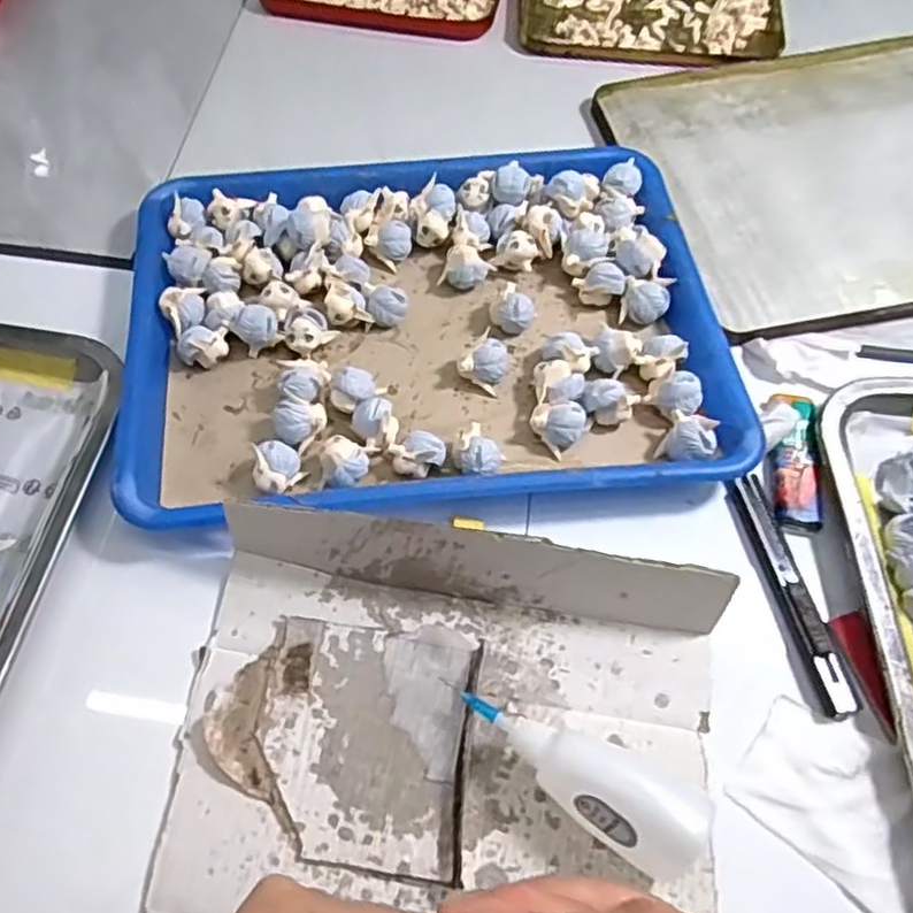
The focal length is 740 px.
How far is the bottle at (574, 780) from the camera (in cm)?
31.0
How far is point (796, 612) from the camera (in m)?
0.356
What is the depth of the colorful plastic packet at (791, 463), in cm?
39.1
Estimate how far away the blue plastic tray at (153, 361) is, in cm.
42.5
